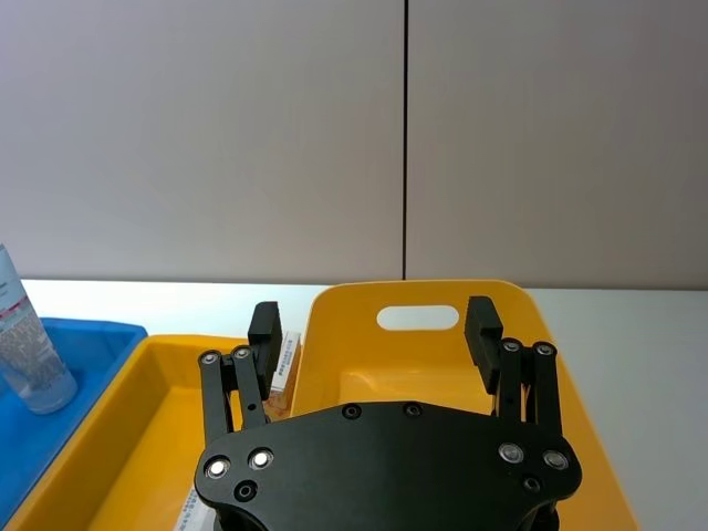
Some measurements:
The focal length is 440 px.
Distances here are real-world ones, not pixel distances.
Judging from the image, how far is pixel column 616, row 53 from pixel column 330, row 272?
0.409 m
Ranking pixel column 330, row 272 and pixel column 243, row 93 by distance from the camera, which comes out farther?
pixel column 330, row 272
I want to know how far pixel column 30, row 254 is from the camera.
0.637 m
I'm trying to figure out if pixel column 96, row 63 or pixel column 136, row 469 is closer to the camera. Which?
pixel column 136, row 469
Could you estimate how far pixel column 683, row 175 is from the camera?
0.483 m
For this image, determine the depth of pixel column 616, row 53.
0.419 m
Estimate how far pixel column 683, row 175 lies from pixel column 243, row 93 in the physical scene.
0.497 m
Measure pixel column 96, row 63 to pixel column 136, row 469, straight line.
0.419 m
